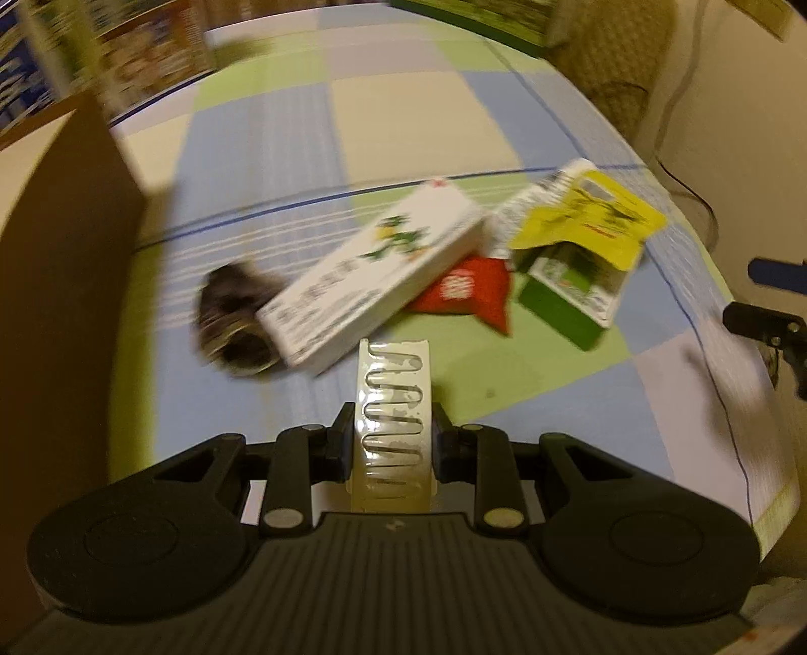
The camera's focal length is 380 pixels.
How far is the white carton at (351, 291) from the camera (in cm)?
18.9
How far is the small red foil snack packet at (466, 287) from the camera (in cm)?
21.2
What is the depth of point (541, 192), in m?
0.246
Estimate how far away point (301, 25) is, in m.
0.395
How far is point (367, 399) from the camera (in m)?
0.130
